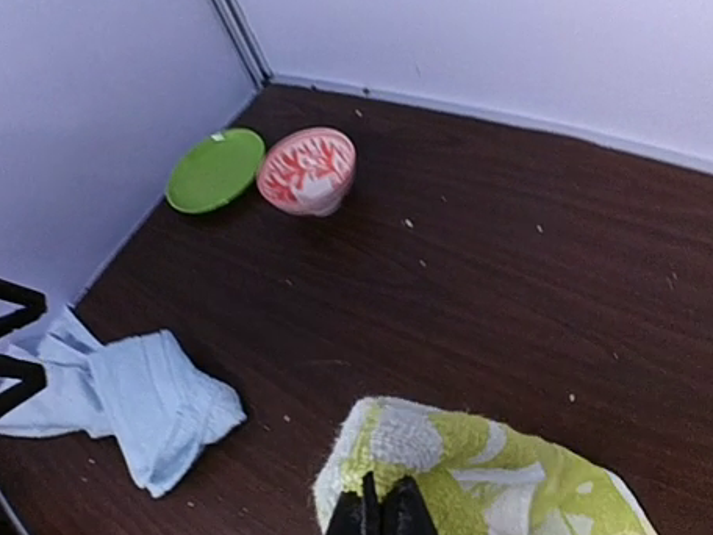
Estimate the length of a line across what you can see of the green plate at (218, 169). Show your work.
Actual size ~ 14.9 cm
Opposite edges: (172, 204), (259, 138)
Size in the image = sqrt((259 - 172)**2 + (204 - 138)**2) = 109 px
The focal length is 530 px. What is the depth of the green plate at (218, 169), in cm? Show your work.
Distance from the camera = focal length * actual size / size in the image = 530 * 14.9 / 109 = 72.4 cm
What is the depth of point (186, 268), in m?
0.612
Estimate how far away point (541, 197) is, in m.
0.538
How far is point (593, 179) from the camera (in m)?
0.533
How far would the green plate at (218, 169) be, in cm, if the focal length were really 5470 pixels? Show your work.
Distance from the camera = focal length * actual size / size in the image = 5470 * 14.9 / 109 = 747.7 cm
